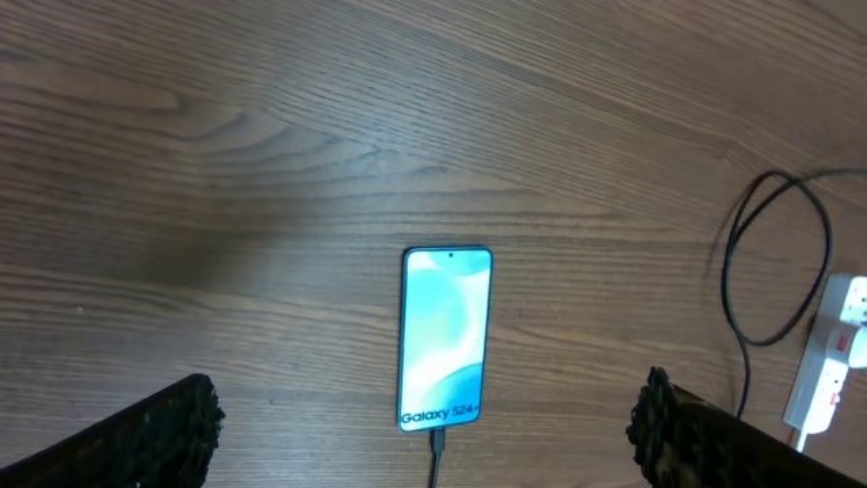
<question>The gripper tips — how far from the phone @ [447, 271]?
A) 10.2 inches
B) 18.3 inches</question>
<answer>A) 10.2 inches</answer>
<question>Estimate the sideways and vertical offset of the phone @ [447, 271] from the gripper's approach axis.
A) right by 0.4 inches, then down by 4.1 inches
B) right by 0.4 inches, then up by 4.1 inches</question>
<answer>A) right by 0.4 inches, then down by 4.1 inches</answer>
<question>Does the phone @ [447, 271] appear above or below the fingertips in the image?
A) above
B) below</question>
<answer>A) above</answer>
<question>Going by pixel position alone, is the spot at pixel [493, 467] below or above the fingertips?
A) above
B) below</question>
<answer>B) below</answer>
